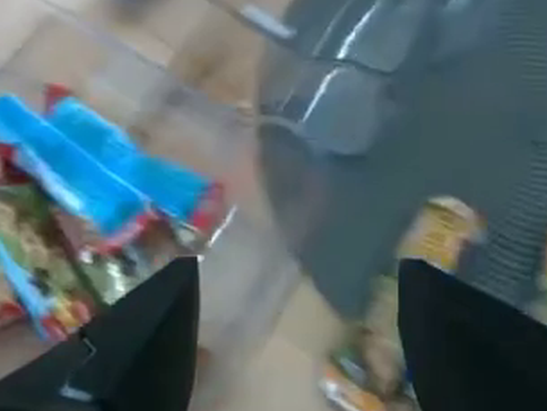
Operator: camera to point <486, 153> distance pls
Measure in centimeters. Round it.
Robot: 39 cm
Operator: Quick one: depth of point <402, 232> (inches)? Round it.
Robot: 14 in
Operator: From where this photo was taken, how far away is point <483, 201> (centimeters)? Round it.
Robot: 37 cm
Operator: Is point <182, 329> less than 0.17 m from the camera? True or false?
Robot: true
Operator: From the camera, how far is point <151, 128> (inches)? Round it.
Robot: 15 in
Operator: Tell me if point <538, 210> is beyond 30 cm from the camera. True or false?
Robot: true
